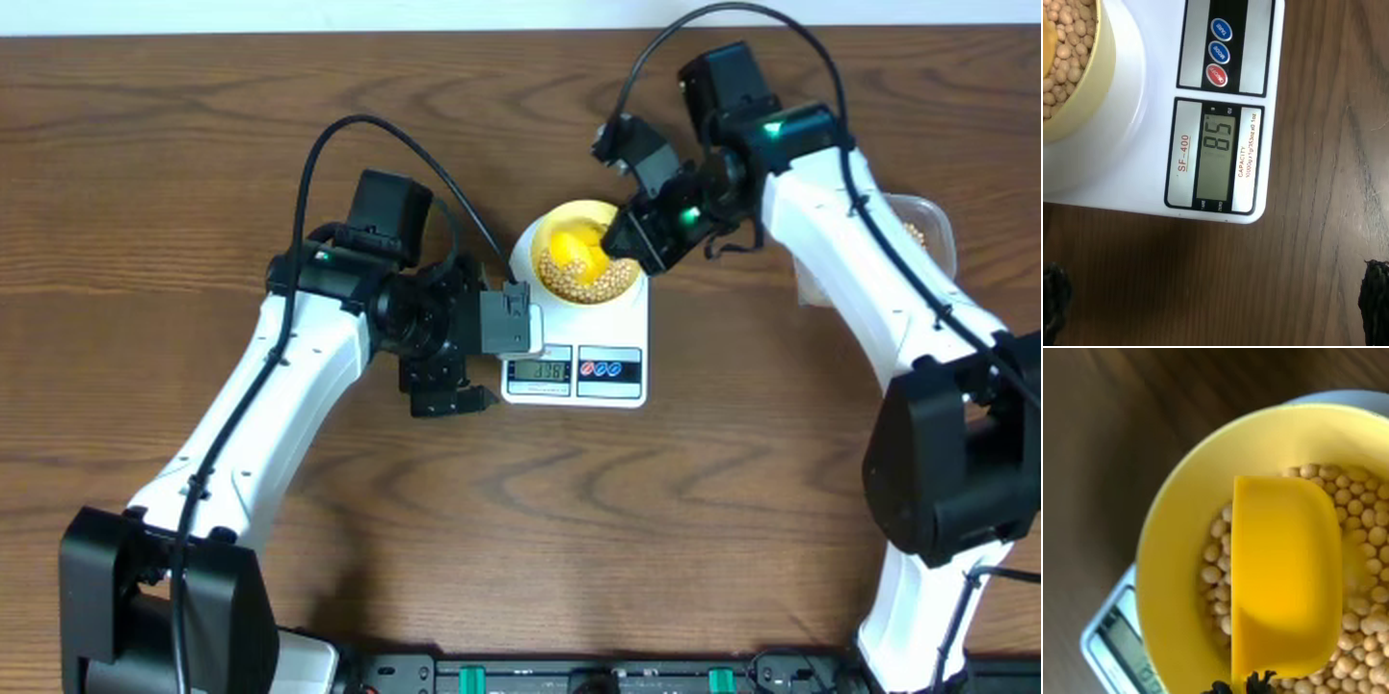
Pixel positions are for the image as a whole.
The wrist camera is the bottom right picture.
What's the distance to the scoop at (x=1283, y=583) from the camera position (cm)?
Roughly 12.0cm.
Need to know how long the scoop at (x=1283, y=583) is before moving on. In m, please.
around 0.057m
